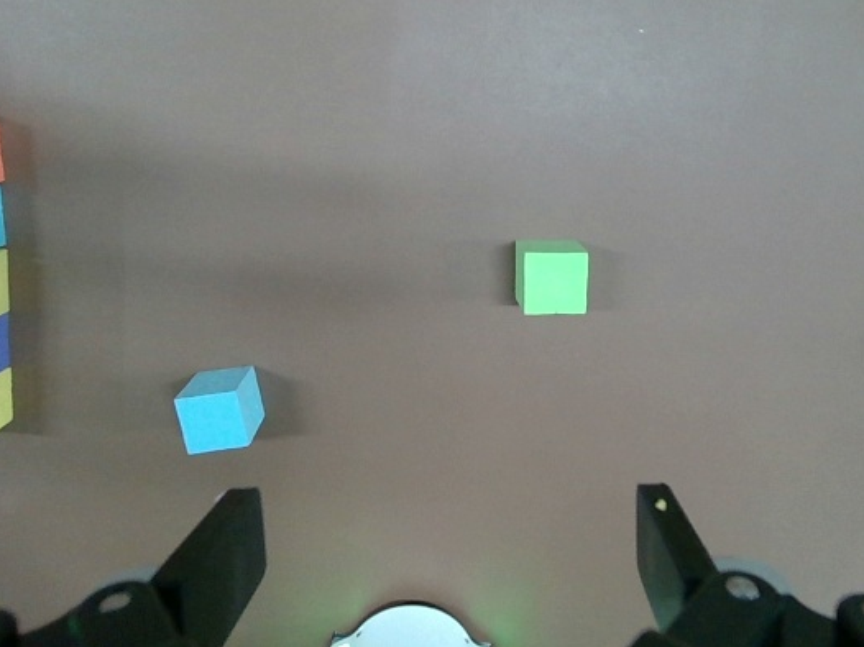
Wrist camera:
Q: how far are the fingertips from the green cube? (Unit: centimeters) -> 43 centimeters away.
